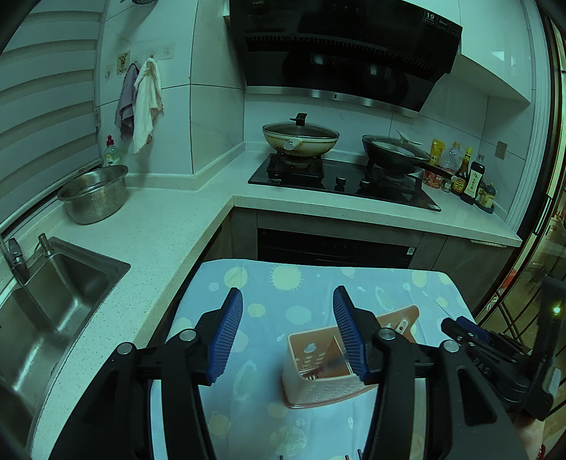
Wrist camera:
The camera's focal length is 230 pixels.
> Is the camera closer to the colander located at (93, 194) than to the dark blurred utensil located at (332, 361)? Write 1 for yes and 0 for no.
0
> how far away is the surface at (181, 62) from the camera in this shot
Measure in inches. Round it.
19 in
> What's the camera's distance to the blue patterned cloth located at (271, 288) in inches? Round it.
18 in
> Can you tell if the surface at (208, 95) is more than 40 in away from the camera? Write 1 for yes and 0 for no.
0
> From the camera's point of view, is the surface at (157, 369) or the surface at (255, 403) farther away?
The surface at (255, 403)
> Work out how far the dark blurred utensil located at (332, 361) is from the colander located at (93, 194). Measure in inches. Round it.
28 in
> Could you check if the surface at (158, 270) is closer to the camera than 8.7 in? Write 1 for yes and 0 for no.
0
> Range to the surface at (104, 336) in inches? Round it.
10 in
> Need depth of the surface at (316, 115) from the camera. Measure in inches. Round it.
42 in
